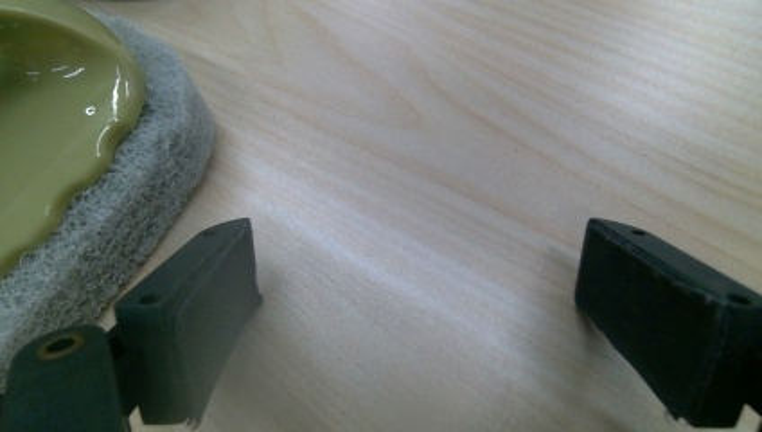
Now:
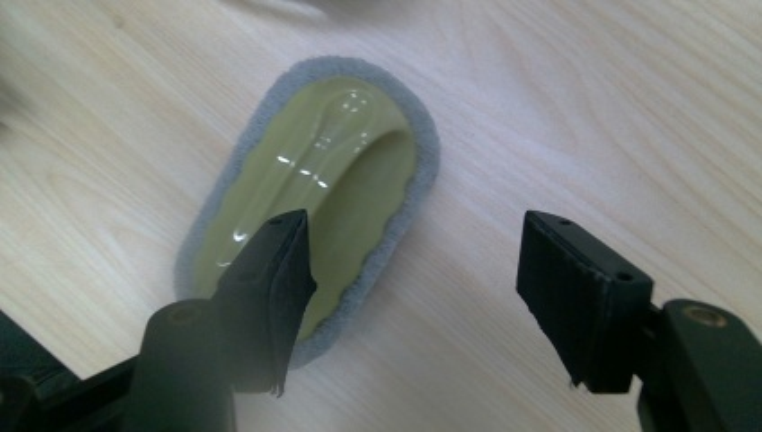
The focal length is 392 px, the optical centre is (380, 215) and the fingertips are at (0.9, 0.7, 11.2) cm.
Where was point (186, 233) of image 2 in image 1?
out of view
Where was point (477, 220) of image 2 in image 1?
[277, 229]
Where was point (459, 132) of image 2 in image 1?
[253, 117]
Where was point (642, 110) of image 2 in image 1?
[495, 76]
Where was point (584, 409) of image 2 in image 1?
out of view
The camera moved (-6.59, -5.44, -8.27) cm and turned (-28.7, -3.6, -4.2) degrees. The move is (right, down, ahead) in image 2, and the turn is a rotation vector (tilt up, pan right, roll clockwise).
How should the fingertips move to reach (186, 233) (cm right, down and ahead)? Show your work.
Same point in image 1: out of view, so can't triangulate
Estimated depth ≈ 19.1 cm
Right of the camera = (x − centre x) × depth ÷ focal length = (186 − 380) × 19.1 ÷ 392 = -9.5 cm
Down from the camera = (y − centre y) × depth ÷ focal length = (233 − 215) × 19.1 ÷ 392 = 0.9 cm
From the fingertips = (right, down, depth) − fingertips = (-9.5, 0.9, 19.1) − (0.9, 0.7, 11.2) = (-10.4, 0.2, 7.9) cm
Between the fingers? no
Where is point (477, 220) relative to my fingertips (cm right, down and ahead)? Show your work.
Same point in image 1: (277, 229)
Lens distortion: small
With the camera's turn undone = (277, 229) rotated by (28.7, 3.6, 4.2) degrees = (300, 12)
Parallax in y = 12 − 220 = -208 px
Pixels from centre = 12 − 215 = -203 px
Depth = (focal length × move down − pixels from centre × move ahead) ÷ parallax = (392 × (-5.44) − (-203) × (-8.27)) ÷ (-208) = (-2132.48 − 1678.81) ÷ (-208) = -3811.29 ÷ (-208) = 18.3 cm
Right of the camera = (x − centre x) × depth ÷ focal length = (477 − 380) × 18.3 ÷ 392 = 4.5 cm
Down from the camera = (y − centre y) × depth ÷ focal length = (220 − 215) × 18.3 ÷ 392 = 0.2 cm
From the fingertips = (right, down, depth) − fingertips = (4.5, 0.2, 18.3) − (0.9, 0.7, 11.2) = (3.6, -0.5, 7.1) cm
Between the fingers? no
